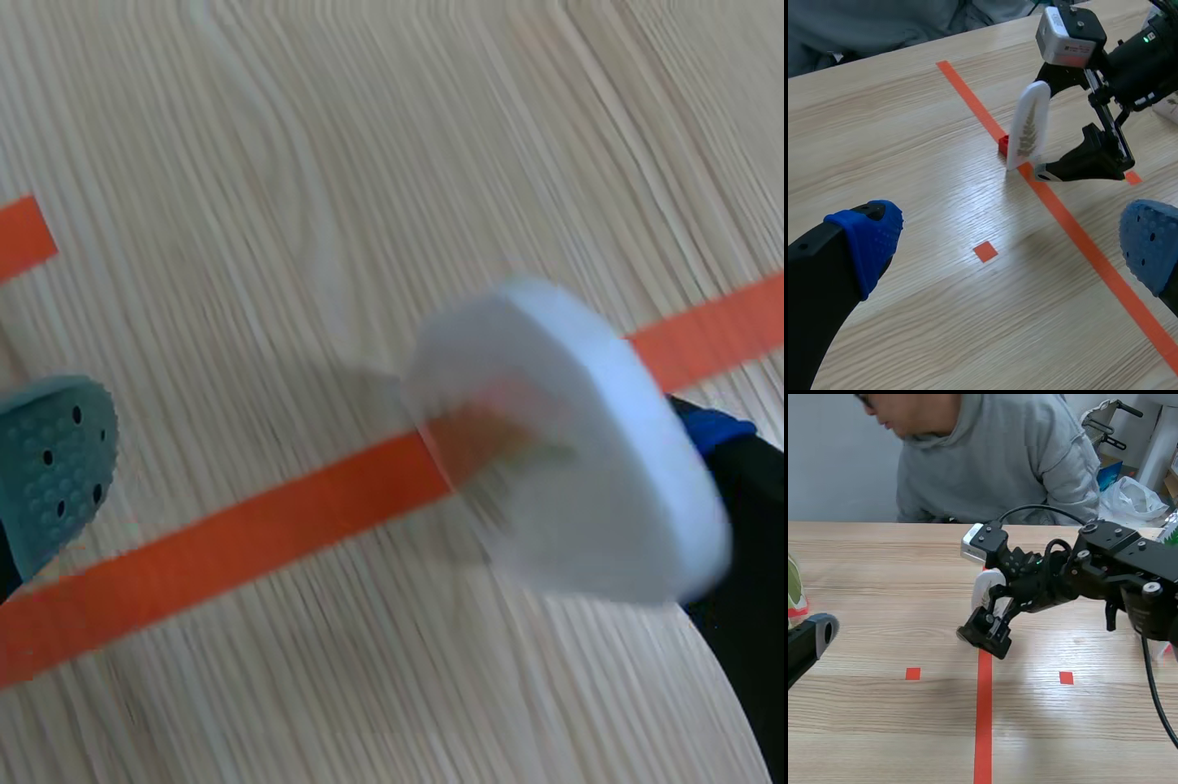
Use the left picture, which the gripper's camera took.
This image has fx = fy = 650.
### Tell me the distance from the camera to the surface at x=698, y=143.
7.3 inches or so.

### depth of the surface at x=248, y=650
It's about 6.6 inches away.

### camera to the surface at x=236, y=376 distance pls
Around 7.0 inches.

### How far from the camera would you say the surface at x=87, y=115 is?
I'd say 7.4 inches.

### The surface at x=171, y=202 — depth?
About 7.2 inches.

